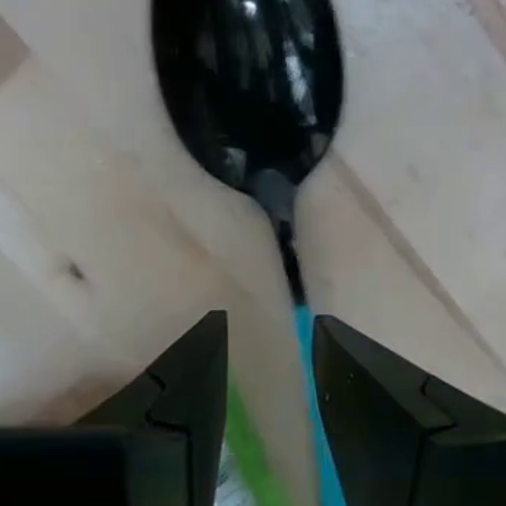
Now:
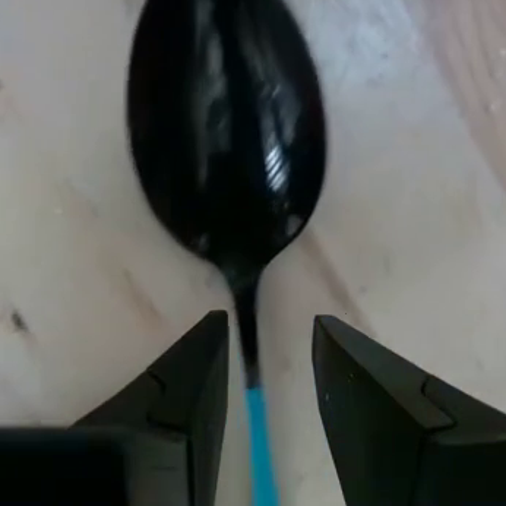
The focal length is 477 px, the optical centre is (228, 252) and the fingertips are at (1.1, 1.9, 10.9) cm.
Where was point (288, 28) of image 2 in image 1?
out of view
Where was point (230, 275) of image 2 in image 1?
[266, 204]
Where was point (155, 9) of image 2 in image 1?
out of view
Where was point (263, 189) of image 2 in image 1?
[288, 101]
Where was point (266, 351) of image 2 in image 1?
[309, 272]
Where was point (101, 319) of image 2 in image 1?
[151, 260]
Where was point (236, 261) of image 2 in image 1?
[269, 189]
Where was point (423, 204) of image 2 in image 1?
[443, 107]
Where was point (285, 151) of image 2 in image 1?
[304, 60]
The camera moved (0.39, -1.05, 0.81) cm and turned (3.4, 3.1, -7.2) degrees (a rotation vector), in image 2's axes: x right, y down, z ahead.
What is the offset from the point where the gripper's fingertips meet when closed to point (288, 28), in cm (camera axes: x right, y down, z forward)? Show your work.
In image 1: out of view, so can't triangulate
Depth: about 10.0 cm
Right of the camera = (x - centre x) * depth / focal length = (288 - 228) * 10.0 / 477 = 1.3 cm
Down from the camera = (y - centre y) * depth / focal length = (28 - 252) * 10.0 / 477 = -4.7 cm
Offset = (right, down, depth) - fingertips = (1.3, -4.7, 10.0) - (1.1, 1.9, 10.9) = (0.2, -6.6, -0.9) cm
If I closed now, would that point be between the fingertips? no
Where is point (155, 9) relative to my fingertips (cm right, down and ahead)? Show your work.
In image 1: out of view, so can't triangulate
Depth: about 9.9 cm
Right of the camera = (x - centre x) * depth / focal length = (155 - 228) * 9.9 / 477 = -1.5 cm
Down from the camera = (y - centre y) * depth / focal length = (9 - 252) * 9.9 / 477 = -5.0 cm
Offset = (right, down, depth) - fingertips = (-1.5, -5.0, 9.9) - (1.1, 1.9, 10.9) = (-2.6, -6.9, -1.0) cm
If I closed now, would that point be between the fingertips? no
